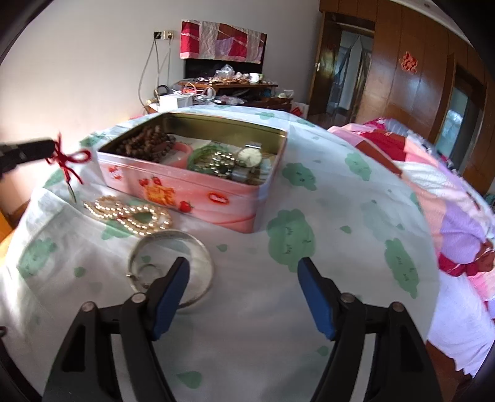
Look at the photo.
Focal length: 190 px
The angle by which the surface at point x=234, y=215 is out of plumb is 1°.
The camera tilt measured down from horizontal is 38°.
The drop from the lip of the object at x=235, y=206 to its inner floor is 1.5 inches.
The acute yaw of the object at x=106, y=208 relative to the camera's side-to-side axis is 9°.
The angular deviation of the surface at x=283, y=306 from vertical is 90°.
